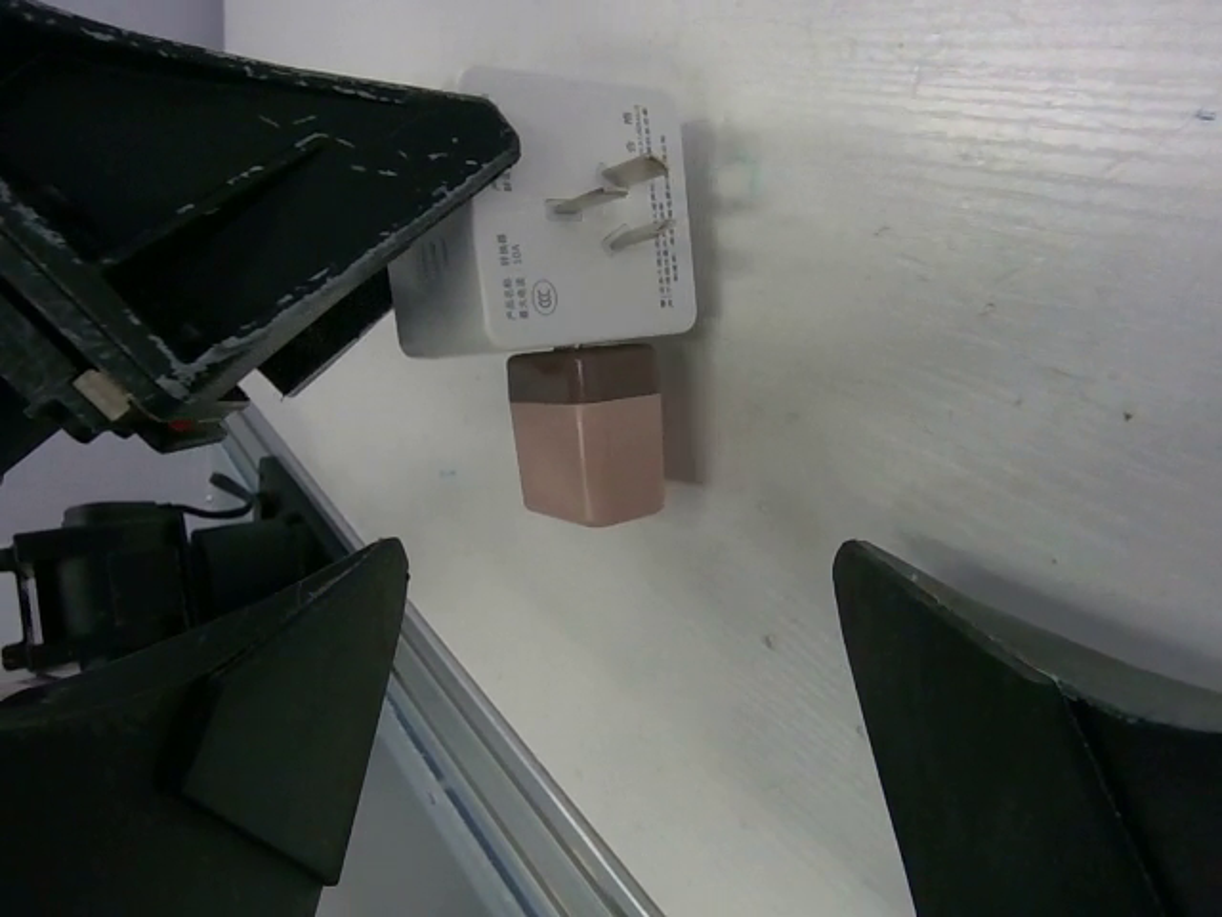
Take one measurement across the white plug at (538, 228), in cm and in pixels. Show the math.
Real size ≈ 5.7 cm
Edge pixels: (528, 75), (547, 346)
Size in pixels = sqrt((547 - 528)^2 + (346 - 75)^2) = 272 px
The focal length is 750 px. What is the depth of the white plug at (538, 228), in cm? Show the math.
Depth = focal length * real size / size in pixels = 750 * 5.7 / 272 = 15.7 cm
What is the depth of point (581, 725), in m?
0.271
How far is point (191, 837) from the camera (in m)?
0.078
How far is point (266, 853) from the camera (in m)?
0.094
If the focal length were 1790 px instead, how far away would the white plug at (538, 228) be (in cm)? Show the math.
Depth = focal length * real size / size in pixels = 1790 * 5.7 / 272 = 37.5 cm
